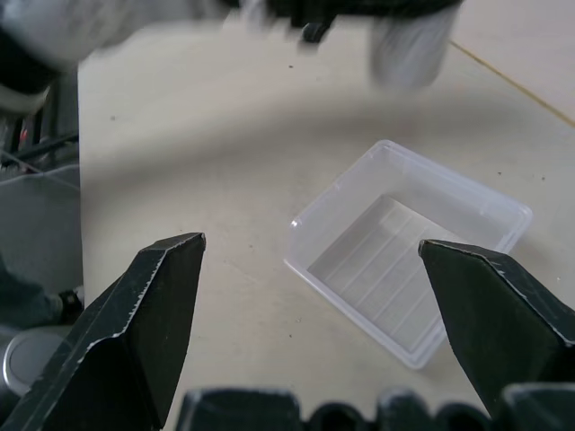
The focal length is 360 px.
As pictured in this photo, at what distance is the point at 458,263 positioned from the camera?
8.5 centimetres

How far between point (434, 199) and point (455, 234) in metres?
0.029

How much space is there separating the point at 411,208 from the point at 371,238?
0.127 feet

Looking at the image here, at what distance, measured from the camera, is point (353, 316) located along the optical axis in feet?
0.728

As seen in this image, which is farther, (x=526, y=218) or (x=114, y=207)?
(x=114, y=207)

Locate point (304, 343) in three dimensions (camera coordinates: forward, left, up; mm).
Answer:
(218, -14, -79)

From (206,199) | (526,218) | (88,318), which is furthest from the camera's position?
(206,199)

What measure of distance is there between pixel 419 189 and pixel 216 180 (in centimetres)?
16.7

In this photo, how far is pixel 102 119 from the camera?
15.41 inches

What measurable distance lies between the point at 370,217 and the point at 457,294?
0.588ft

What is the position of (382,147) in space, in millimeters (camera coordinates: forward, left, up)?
(263, -75, 51)

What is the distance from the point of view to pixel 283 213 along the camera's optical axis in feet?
0.910

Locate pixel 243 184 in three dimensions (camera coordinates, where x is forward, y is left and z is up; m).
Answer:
(0.302, 0.033, 0.027)

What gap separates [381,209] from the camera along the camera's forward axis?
0.264 metres

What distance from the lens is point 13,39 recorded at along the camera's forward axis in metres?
0.219

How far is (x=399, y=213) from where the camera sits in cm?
26.1

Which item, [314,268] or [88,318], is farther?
[314,268]

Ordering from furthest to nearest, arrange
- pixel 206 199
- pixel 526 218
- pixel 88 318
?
pixel 206 199
pixel 526 218
pixel 88 318

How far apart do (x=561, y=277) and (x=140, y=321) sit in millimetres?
239

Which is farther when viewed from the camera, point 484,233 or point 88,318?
point 484,233

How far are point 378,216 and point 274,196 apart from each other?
8.4cm

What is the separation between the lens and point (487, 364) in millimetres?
75

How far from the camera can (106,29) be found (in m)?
0.227
